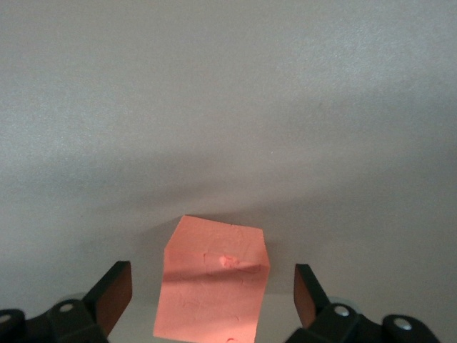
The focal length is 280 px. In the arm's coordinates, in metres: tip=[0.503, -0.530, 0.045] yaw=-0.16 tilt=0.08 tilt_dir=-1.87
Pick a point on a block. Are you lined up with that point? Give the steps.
Block: pixel (213, 282)
Where the gripper would land: (213, 279)
Offset right in the image: about 0.000 m
Offset up in the image: about 0.001 m
Image right, in the arm's axes = (cos(yaw), sin(yaw)) = (cos(-0.16), sin(-0.16)) = (0.987, -0.159)
Image up, in the arm's axes = (-sin(yaw), cos(yaw)) = (0.159, 0.987)
Move = offset right * image right + offset up * image up = 0.000 * (0.987, -0.159) + 0.001 * (0.159, 0.987) = (0.000, 0.001) m
Goal = tip + move = (0.503, -0.530) + (0.000, 0.001) = (0.503, -0.529) m
Length of the move = sqrt(0.000^2 + 0.001^2) = 0.001 m
Lined up (within 0.02 m)? 0.001 < 0.02, so yes
